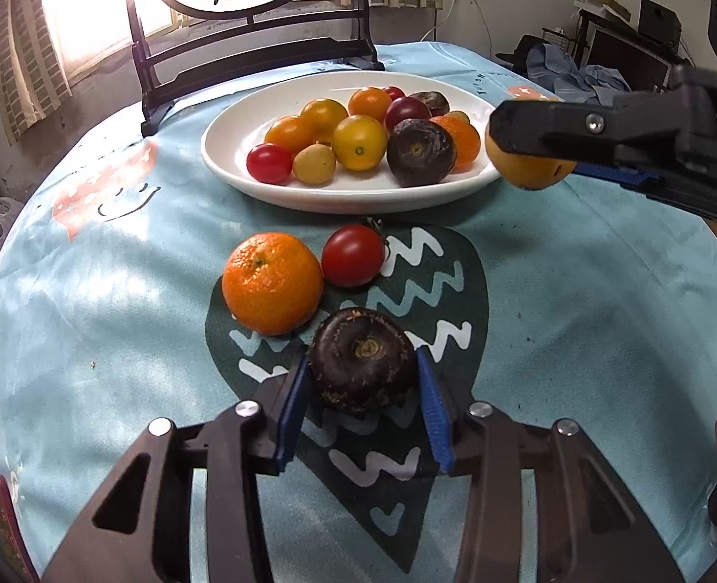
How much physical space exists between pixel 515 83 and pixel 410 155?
1.171 ft

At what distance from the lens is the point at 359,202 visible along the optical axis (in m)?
0.140

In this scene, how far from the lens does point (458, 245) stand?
158mm

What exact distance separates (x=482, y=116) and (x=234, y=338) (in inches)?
10.70

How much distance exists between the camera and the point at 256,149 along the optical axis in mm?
171

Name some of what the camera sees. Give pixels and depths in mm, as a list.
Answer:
- dark round fruit (362, 362): 108 mm
- tomato (354, 254): 135 mm

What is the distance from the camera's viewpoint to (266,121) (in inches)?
9.78

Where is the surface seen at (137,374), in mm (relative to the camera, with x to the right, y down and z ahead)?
(-116, 45, 122)

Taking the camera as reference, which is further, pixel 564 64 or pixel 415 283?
pixel 564 64

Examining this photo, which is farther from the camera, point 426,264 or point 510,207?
point 510,207

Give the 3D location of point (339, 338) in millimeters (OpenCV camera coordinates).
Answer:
(-7, 18, 112)

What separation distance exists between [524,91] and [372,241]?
0.398 m

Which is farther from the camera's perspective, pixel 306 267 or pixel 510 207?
pixel 510 207

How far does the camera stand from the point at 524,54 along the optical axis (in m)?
0.735

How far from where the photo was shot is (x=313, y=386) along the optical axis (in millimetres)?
110

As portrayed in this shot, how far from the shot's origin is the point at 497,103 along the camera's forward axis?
0.918 feet

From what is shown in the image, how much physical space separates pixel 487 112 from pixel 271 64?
1.076 feet

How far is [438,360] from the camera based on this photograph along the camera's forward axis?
0.129 metres
